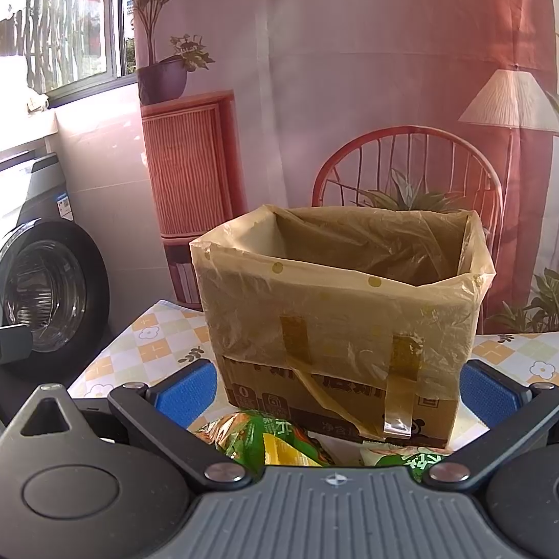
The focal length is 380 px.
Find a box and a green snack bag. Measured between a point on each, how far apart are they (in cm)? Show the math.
Box: pixel (339, 320), depth ~ 34.2 cm
Green snack bag: pixel (258, 438), depth ~ 32.2 cm
Offset across the image ~ 13.2 cm
Depth offset = 34.2 - 32.2 = 2.0 cm
Straight-line distance = sqrt(offset across the image**2 + depth offset**2) = sqrt(13.2**2 + 2.0**2) = 13.4 cm
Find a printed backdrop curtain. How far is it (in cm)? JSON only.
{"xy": [390, 85], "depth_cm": 63.8}
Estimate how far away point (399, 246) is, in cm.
50.0
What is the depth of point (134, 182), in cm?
103.2
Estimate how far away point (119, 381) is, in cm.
51.6
